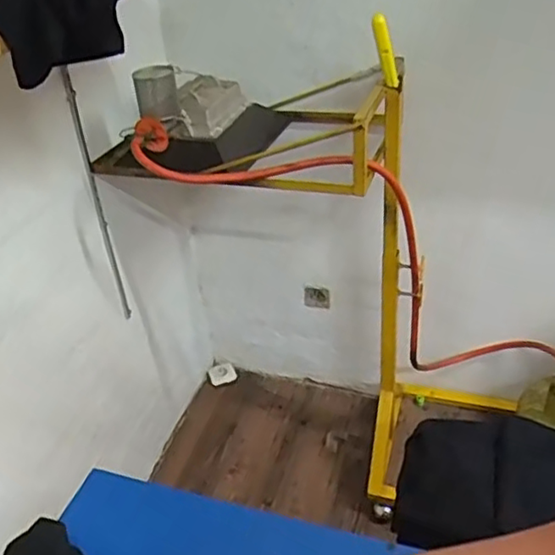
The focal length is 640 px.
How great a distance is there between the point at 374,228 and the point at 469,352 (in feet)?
1.46

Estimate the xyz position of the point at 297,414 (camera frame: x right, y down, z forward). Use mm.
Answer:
(62, 416, 1965)

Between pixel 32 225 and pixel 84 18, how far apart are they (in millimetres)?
630

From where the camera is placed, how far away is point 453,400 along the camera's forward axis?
1.85 meters

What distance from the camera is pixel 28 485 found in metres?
1.28

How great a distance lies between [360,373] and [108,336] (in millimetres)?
828

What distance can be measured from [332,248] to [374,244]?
122 millimetres

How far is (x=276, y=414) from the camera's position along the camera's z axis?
1.96 meters

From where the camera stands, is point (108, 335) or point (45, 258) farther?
point (108, 335)

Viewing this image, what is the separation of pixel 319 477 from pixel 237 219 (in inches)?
28.96

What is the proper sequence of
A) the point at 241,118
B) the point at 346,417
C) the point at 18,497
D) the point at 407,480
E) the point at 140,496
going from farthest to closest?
the point at 346,417, the point at 241,118, the point at 18,497, the point at 407,480, the point at 140,496

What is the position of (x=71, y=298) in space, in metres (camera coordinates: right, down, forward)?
(-0.443, 0.045, 1.377)

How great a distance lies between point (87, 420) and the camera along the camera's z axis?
4.767ft

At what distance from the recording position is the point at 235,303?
1961 millimetres

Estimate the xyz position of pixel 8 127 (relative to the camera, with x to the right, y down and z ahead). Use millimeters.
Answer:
(-462, -258, 1086)

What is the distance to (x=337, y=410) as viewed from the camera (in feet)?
6.38

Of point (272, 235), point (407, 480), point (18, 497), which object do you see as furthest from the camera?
point (272, 235)

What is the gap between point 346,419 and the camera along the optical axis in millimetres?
1914

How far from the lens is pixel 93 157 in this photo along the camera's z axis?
1.36 m

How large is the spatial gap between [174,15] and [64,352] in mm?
815

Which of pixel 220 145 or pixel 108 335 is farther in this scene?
pixel 108 335

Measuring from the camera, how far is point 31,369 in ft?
4.22

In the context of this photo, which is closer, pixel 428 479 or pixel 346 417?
pixel 428 479
